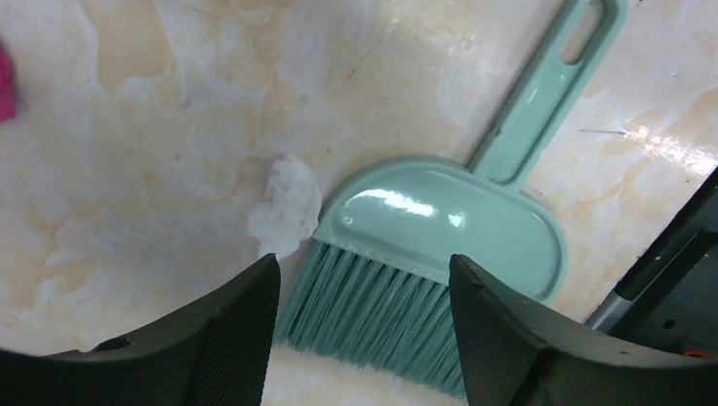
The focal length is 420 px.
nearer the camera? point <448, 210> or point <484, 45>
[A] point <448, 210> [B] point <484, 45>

[B] point <484, 45>

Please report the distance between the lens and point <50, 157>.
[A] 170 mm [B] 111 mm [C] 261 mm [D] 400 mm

[A] 170 mm

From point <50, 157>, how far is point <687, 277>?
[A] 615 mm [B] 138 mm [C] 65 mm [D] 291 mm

[D] 291 mm

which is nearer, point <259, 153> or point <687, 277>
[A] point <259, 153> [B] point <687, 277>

[A] point <259, 153>

